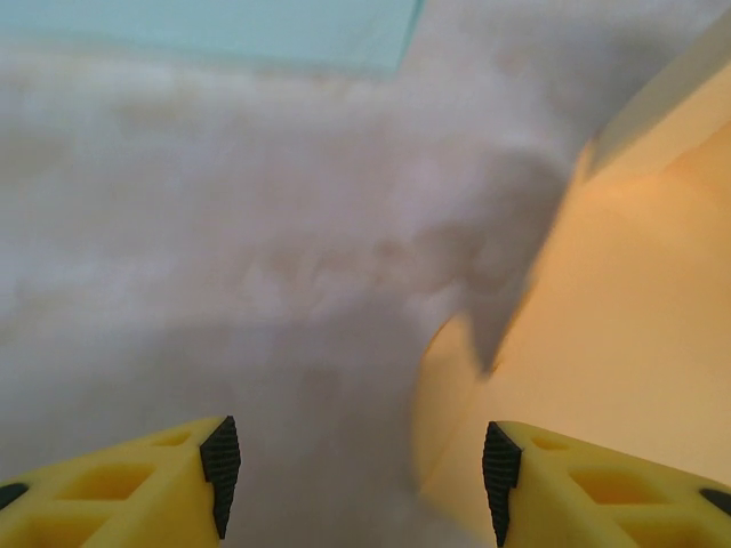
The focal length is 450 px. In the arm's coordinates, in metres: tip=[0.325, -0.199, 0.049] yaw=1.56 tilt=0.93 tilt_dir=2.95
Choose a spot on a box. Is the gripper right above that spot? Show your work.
Box: pixel (617, 343)
Spot straight below the gripper: (330, 455)
Offset right in the picture ≈ 0.102 m
Offset up in the picture ≈ 0.038 m
Picture right, in the arm's axes = (cos(yaw), sin(yaw)) = (cos(1.56), sin(1.56)) = (0.011, 1.000)
Picture up, in the arm's axes = (-sin(yaw), cos(yaw)) = (-1.000, 0.011)
Move = offset right × picture right + offset up × picture up = 0.102 × (0.011, 1.000) + 0.038 × (-1.000, 0.011) = (-0.037, 0.102) m
New position = tip + move = (0.325, -0.199) + (-0.037, 0.102) = (0.288, -0.097) m
Distance to move = √((-0.037)² + 0.102²) = 0.109 m
Lined up (within 0.02 m)? 0.109 ≥ 0.02, so no
